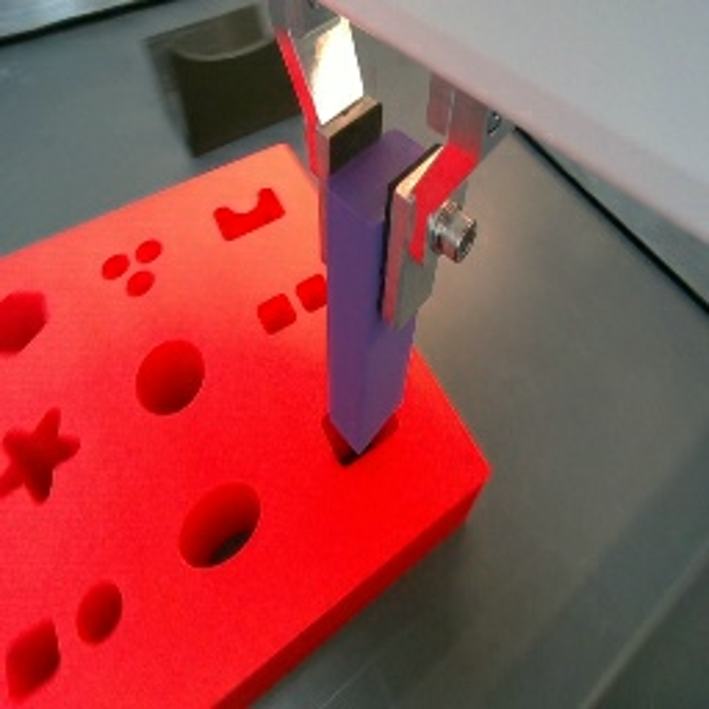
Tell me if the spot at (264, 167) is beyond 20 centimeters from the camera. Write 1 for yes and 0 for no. 1
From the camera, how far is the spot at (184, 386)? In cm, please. About 25.6 centimeters.
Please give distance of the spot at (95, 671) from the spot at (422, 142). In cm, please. About 38.8 centimeters.
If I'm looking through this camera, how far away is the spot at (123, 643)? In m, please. About 0.172 meters.
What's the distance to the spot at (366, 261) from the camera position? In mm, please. About 125 millimeters.
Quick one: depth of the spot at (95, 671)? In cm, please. About 16.7 centimeters.
